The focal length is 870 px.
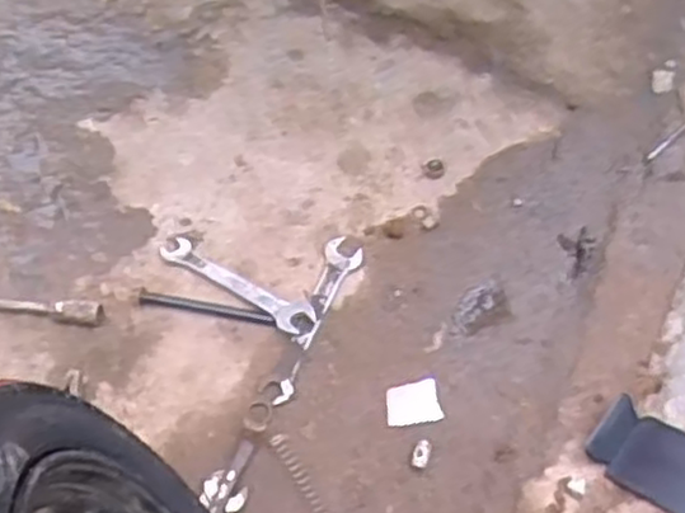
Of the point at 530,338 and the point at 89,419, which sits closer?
the point at 89,419

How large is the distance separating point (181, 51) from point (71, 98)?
0.116 meters

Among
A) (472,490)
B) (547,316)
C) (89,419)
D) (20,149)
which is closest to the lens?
(89,419)

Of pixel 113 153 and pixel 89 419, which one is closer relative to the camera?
pixel 89 419

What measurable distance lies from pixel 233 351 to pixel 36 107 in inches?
12.79

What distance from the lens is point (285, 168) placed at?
2.649 feet

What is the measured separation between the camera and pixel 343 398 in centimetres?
70.5

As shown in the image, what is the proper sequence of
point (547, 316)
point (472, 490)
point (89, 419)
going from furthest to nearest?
1. point (547, 316)
2. point (472, 490)
3. point (89, 419)

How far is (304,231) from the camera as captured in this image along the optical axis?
0.779 meters

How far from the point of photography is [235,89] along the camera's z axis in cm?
85.2

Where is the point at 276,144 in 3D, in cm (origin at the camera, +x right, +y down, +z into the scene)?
(-6.2, -10.6, 82.2)

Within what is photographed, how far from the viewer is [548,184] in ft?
2.617

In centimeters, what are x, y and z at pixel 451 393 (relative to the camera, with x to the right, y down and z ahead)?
(8.9, 11.2, 71.0)

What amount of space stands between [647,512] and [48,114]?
63.6 centimetres

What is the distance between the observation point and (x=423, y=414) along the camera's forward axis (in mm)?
696

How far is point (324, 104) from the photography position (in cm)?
84.7

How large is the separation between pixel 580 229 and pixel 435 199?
132mm

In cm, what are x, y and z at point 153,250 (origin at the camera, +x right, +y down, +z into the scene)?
(-16.6, -0.5, 77.1)

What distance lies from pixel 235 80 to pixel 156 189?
140 mm

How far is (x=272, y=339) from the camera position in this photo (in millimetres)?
728

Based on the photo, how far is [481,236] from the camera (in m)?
0.774

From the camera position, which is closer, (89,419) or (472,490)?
(89,419)

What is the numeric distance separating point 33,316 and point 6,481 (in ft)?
1.283
